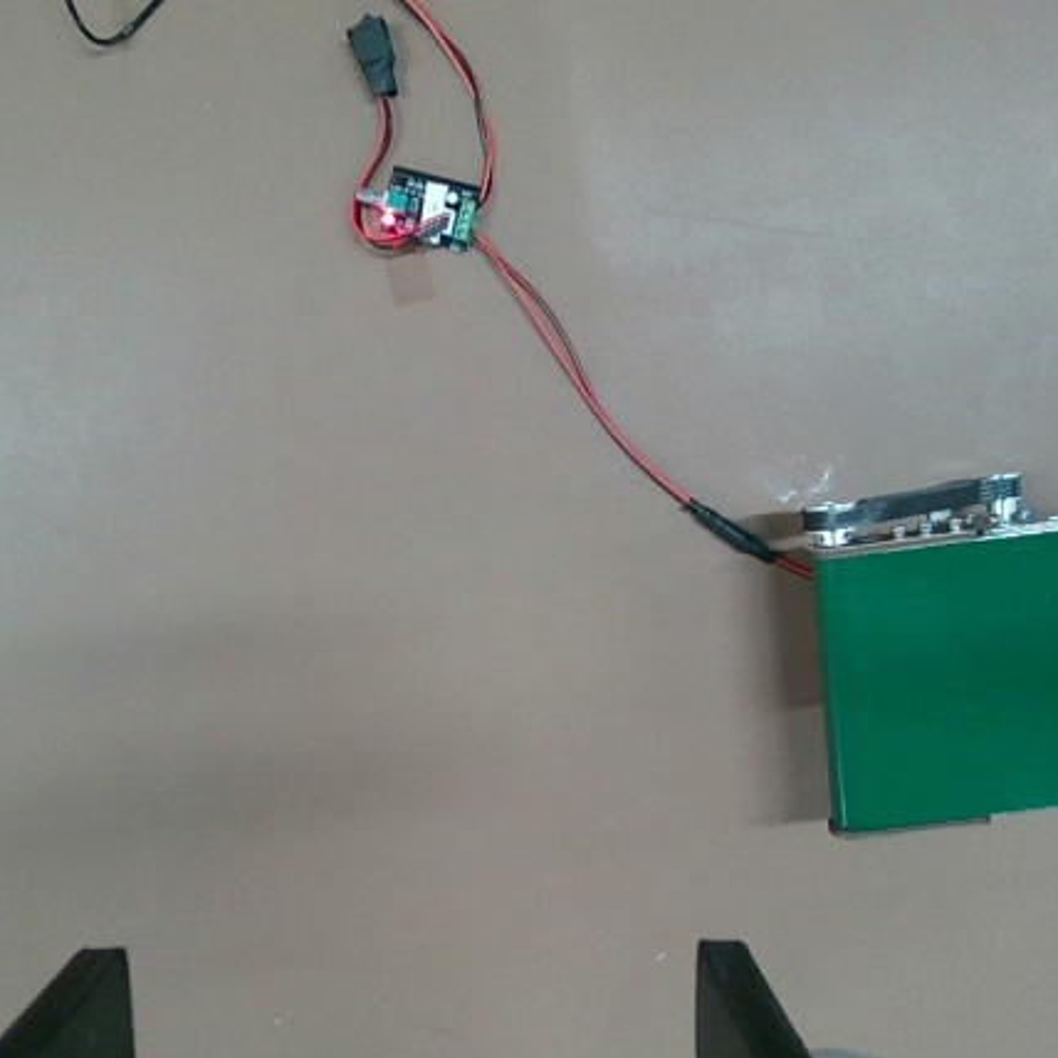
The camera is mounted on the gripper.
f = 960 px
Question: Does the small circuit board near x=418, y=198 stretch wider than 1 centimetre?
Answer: Yep.

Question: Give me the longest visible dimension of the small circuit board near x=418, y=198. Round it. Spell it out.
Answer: Five centimetres.

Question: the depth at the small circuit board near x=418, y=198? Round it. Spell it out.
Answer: Fifty-one centimetres.

